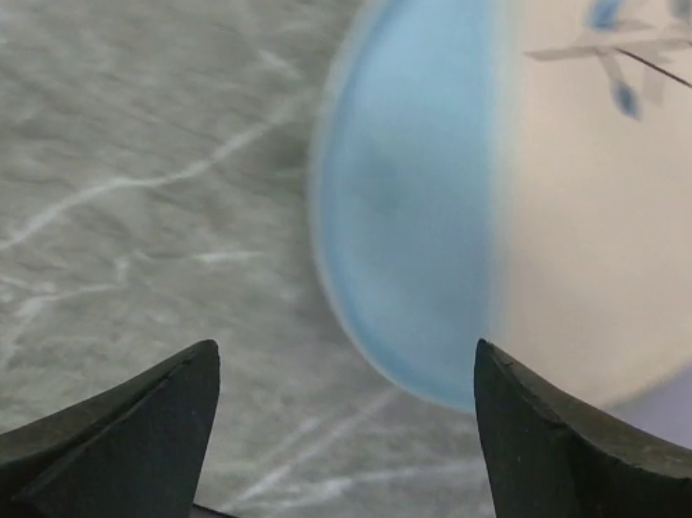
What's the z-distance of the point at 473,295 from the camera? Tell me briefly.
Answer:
That's 21.6 cm.
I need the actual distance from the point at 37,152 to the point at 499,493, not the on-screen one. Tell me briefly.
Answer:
roughly 15.5 cm
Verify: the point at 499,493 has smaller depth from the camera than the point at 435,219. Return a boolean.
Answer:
true
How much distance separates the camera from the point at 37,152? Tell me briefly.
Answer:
Roughly 16.3 cm.
